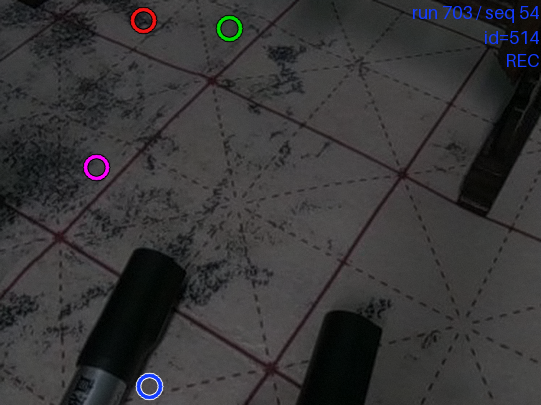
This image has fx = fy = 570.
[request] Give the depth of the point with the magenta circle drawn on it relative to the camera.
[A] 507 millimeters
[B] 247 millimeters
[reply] B
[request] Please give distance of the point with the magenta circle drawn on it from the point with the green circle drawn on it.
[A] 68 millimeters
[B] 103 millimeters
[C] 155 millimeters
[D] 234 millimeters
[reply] B
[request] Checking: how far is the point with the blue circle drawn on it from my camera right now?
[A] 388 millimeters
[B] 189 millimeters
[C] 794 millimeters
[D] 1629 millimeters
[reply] B
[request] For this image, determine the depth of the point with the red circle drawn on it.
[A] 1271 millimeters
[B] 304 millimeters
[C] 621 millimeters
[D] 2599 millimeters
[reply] B
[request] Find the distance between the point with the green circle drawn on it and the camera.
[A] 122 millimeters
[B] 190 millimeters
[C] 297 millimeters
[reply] C
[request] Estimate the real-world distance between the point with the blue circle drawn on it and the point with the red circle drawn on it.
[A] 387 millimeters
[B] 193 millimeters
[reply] B
